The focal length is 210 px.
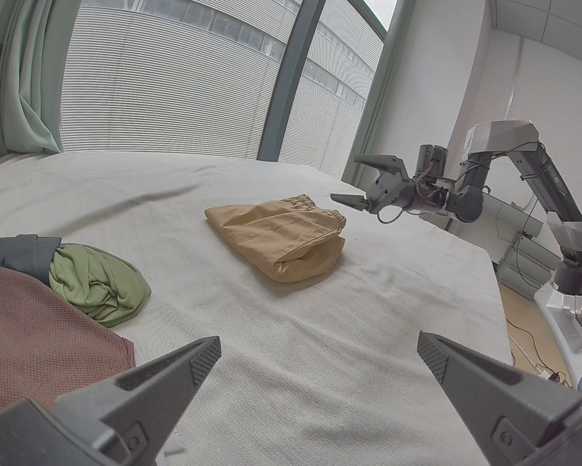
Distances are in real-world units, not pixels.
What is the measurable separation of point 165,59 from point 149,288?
1175 millimetres

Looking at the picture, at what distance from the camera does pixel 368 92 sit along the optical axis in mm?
1709

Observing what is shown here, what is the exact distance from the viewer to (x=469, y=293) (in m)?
0.43

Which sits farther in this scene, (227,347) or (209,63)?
(209,63)

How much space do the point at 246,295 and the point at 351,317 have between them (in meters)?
0.16

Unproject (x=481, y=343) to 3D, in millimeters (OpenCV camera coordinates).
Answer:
(345, 207, 268)

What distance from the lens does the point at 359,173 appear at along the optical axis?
203.9 centimetres

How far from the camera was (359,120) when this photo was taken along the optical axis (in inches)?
75.75

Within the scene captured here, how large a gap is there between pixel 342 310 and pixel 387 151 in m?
2.01

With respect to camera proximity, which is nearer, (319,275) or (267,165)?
(319,275)

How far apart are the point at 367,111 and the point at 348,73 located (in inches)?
15.60

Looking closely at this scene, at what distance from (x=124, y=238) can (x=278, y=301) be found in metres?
0.28

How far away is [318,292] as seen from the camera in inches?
13.06

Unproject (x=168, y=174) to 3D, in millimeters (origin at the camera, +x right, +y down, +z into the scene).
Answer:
(-408, -191, 645)

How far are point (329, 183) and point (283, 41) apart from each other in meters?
1.07

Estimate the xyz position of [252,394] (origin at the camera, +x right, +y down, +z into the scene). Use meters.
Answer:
(-0.040, 0.153, 0.172)

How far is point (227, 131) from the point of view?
1241 mm

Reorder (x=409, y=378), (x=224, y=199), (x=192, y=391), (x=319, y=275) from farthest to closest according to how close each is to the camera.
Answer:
(x=224, y=199) → (x=319, y=275) → (x=409, y=378) → (x=192, y=391)

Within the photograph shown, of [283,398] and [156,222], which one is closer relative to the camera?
[283,398]

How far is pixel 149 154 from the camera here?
0.85 m

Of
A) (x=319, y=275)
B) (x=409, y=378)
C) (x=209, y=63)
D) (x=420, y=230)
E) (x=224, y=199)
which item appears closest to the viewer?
(x=409, y=378)

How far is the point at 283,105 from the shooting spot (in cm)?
131.7

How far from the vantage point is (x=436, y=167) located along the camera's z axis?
1.026 ft
